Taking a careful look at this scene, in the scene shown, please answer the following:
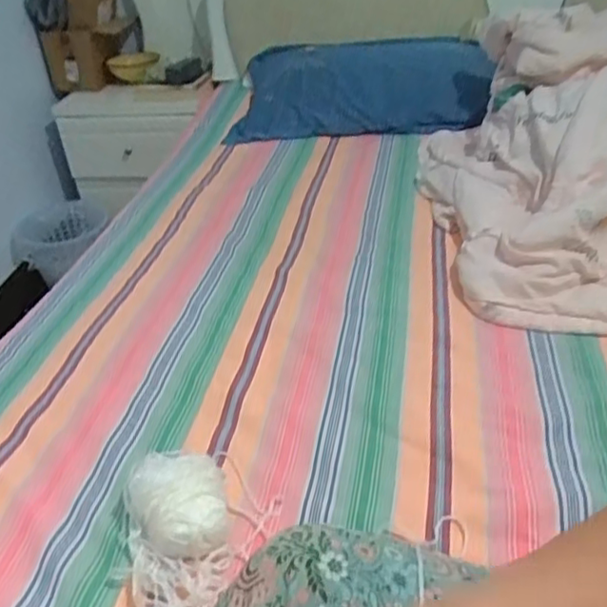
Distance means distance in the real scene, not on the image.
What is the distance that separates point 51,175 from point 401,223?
1180mm

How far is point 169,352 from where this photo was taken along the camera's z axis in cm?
88.2

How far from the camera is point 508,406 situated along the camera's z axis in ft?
2.488

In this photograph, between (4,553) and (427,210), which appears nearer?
(4,553)

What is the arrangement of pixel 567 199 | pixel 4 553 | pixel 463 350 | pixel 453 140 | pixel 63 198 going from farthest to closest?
pixel 63 198 → pixel 453 140 → pixel 567 199 → pixel 463 350 → pixel 4 553

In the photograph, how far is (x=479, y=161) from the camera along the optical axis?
1.193 meters

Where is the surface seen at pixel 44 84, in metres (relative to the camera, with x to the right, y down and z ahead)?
(-0.795, -0.672, 1.936)

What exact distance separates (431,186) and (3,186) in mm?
1167

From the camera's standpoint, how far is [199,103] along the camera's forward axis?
5.881 ft

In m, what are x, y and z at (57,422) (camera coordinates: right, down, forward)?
(-0.309, 0.150, 0.790)

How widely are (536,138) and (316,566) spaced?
0.893 metres

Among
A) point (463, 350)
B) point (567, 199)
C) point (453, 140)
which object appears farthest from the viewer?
point (453, 140)

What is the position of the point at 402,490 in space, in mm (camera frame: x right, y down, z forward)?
(102, 191, 645)

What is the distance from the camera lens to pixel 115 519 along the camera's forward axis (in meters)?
0.648

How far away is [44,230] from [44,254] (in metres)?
0.081

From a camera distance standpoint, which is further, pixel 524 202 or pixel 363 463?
pixel 524 202

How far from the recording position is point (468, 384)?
2.584 feet

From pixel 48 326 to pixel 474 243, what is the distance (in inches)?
25.98

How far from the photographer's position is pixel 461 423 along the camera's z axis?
72.0 centimetres

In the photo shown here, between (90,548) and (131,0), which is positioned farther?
(131,0)

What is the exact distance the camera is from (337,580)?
0.406 metres

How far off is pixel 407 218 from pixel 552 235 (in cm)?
41.6

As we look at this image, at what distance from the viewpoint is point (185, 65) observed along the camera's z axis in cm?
209.5
